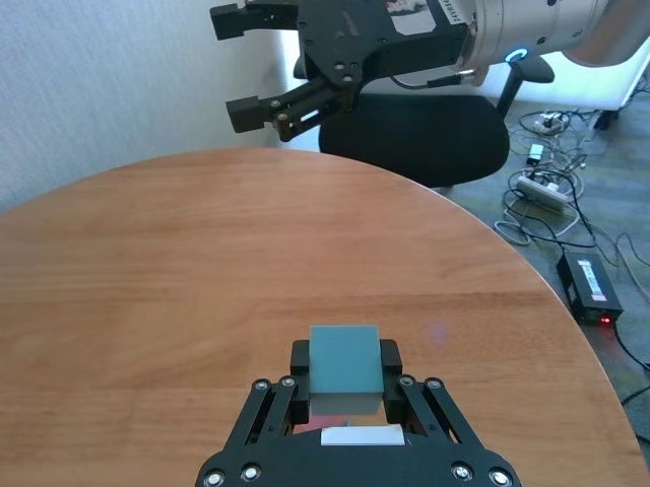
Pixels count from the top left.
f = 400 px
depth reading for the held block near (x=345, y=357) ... 0.162 m
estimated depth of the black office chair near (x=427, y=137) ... 1.045 m
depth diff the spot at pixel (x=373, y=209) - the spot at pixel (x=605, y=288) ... -0.695 m
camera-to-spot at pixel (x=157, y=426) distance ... 0.252 m
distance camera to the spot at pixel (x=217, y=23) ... 0.252 m
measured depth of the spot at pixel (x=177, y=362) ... 0.284 m
